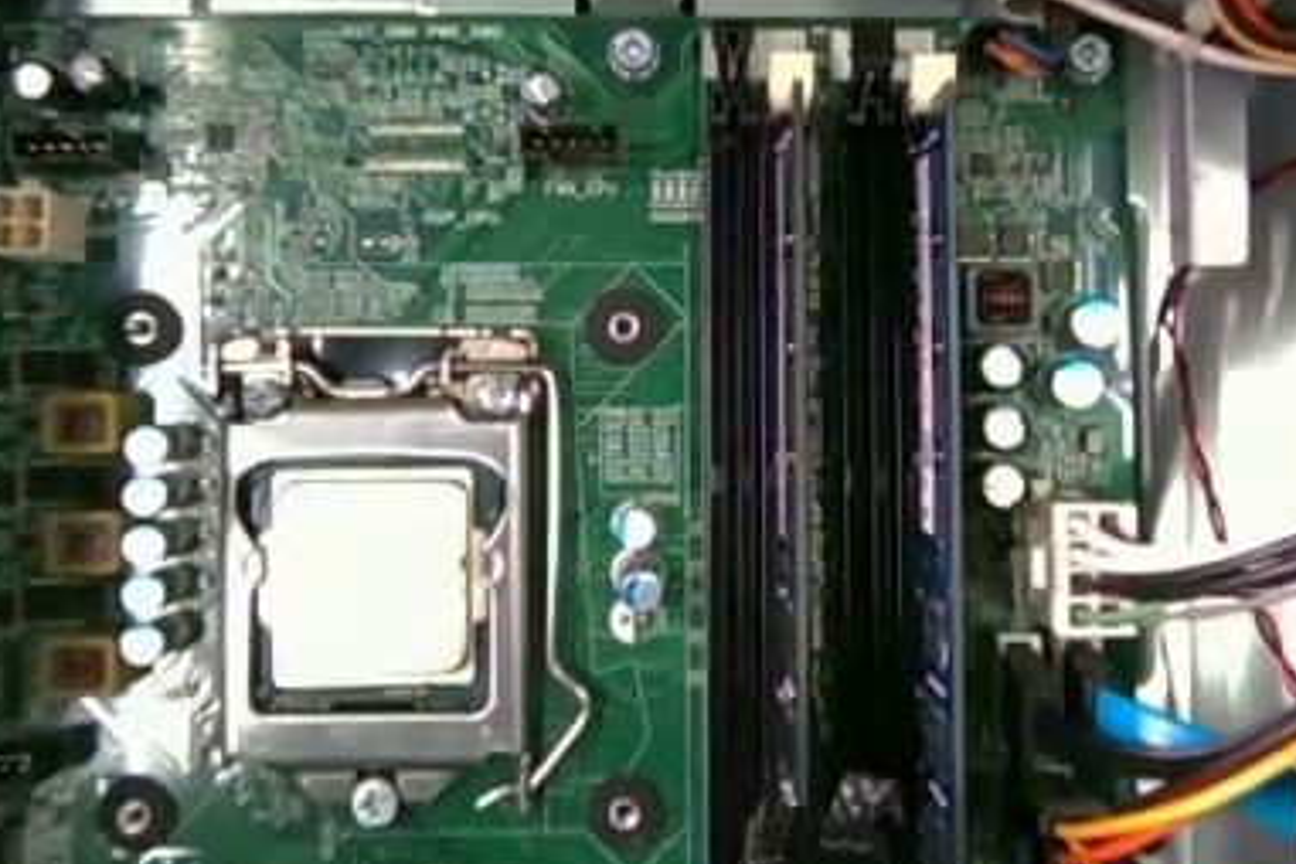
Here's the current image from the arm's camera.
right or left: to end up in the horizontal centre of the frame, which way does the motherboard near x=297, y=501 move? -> right
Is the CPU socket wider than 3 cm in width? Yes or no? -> yes
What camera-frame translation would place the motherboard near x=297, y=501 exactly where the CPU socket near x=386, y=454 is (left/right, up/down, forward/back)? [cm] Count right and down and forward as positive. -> [1.3, -0.7, 0.2]
